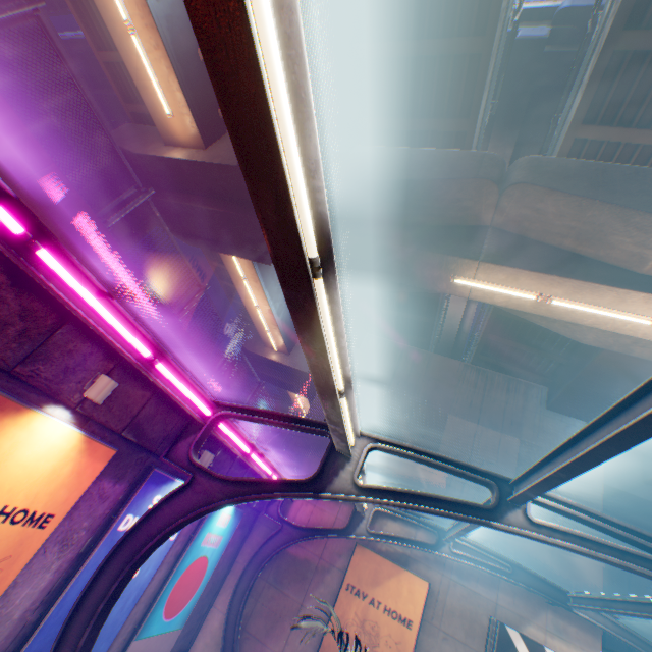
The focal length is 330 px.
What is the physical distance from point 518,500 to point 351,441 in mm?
2777

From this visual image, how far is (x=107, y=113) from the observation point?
36156mm

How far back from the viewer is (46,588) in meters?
5.80

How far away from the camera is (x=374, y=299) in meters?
16.6

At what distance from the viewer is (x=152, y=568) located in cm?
809

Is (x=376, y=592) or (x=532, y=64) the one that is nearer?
(x=376, y=592)

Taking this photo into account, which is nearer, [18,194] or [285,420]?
[18,194]

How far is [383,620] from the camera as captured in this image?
1054 cm

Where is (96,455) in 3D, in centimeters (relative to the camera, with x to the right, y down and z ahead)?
(-409, 231, 580)

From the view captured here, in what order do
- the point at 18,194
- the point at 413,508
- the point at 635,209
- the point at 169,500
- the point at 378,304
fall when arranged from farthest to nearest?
the point at 378,304, the point at 635,209, the point at 169,500, the point at 413,508, the point at 18,194

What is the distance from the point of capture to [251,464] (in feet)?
30.5

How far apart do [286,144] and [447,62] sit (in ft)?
30.9

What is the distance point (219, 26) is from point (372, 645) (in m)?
14.5

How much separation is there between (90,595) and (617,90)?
1468 cm

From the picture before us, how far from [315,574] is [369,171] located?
46.4 feet

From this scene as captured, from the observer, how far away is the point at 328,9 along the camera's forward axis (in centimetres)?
728

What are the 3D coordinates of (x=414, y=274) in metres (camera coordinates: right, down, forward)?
(2.73, -1.60, 10.12)

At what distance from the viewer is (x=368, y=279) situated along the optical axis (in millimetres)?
12164

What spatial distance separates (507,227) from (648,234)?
2.92 m

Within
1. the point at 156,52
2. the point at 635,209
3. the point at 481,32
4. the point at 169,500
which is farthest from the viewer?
the point at 156,52

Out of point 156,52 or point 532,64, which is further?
point 532,64

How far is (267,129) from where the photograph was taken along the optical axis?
5.48 ft

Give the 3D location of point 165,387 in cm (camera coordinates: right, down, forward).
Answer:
(-274, 105, 556)
